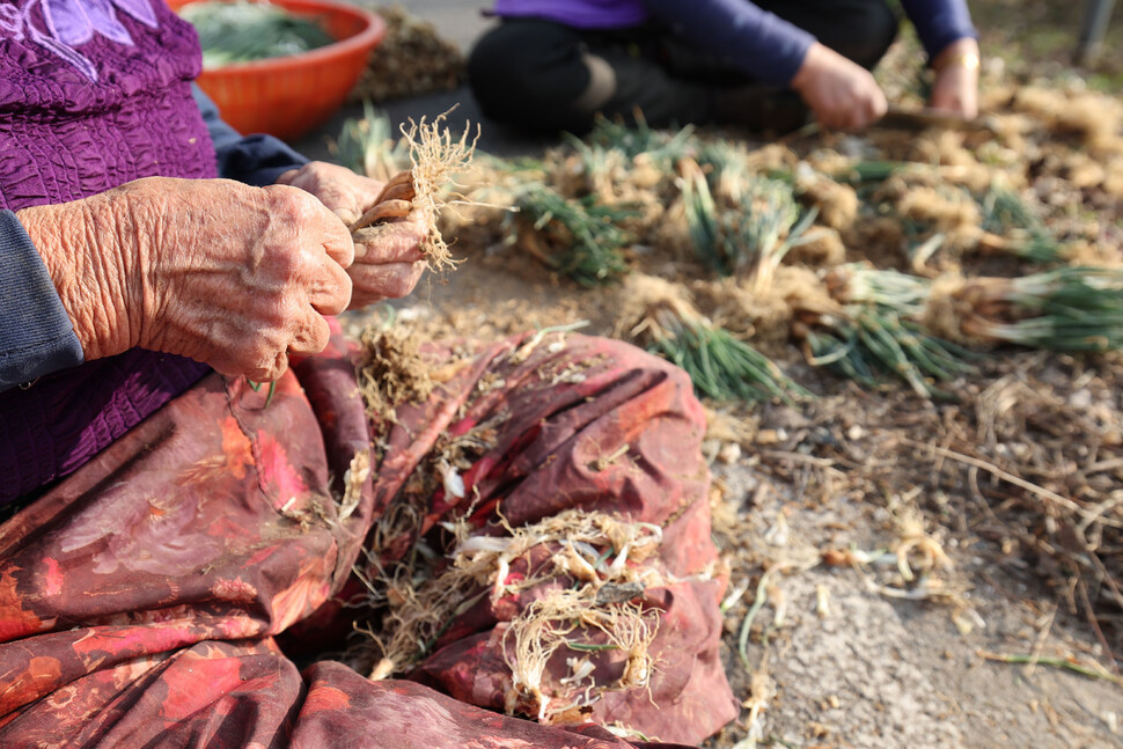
- Depth reading at the bunch of green onion at (883, 332) in centimeters? Roughly is fine. Answer in JSON.
- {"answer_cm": 133}
